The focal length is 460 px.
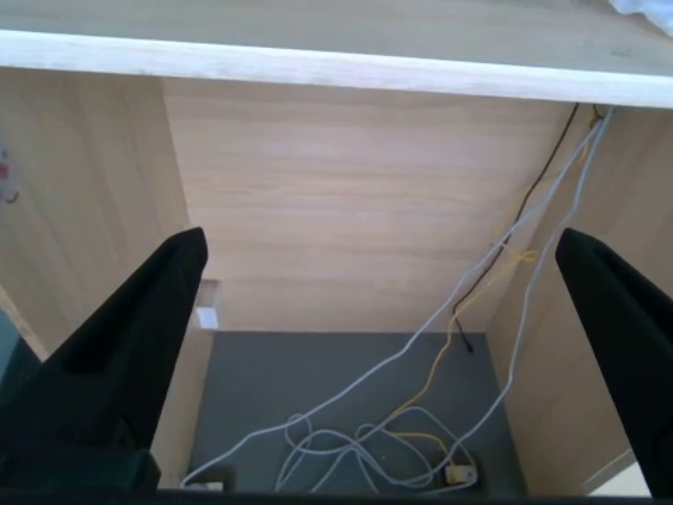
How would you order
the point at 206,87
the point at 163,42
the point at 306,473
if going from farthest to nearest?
the point at 306,473 > the point at 206,87 > the point at 163,42

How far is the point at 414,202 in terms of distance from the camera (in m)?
0.946

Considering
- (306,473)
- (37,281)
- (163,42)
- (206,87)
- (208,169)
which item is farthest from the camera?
(306,473)

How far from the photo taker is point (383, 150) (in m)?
0.857

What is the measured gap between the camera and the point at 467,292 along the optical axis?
3.755ft

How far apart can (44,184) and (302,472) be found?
2.709 ft

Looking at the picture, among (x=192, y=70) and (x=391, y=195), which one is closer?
(x=192, y=70)

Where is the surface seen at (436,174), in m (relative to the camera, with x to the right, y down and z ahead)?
(0.197, -0.149, 0.900)

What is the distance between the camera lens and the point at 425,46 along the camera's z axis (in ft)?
0.748

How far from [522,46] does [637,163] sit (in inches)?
24.06

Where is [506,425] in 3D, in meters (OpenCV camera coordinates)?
(0.421, 0.429, 1.108)

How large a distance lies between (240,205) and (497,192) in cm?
52.1

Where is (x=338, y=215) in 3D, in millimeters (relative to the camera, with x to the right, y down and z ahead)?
(5, -73, 960)

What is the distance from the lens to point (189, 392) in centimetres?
100.2

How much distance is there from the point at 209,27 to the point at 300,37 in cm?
4.5

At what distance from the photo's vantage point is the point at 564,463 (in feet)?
2.937

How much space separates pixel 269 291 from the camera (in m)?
1.116

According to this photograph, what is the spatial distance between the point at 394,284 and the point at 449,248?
6.45 inches

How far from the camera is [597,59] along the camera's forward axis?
0.236 metres

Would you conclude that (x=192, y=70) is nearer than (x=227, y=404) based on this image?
Yes

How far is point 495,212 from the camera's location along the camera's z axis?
97.2 cm

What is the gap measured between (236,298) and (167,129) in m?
0.469
